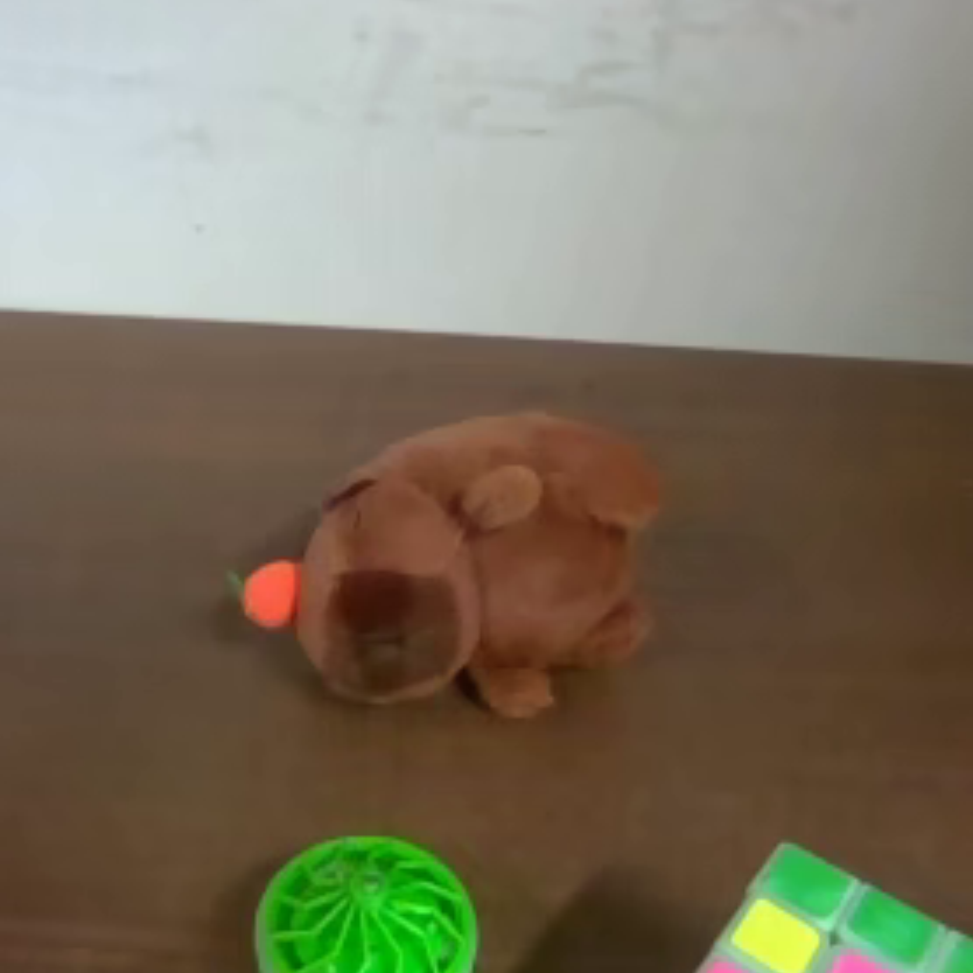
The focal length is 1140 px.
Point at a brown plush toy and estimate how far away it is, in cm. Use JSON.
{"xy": [470, 565], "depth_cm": 34.0}
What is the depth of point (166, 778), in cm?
33.1
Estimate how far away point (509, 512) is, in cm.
33.3
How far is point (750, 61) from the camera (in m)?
0.582
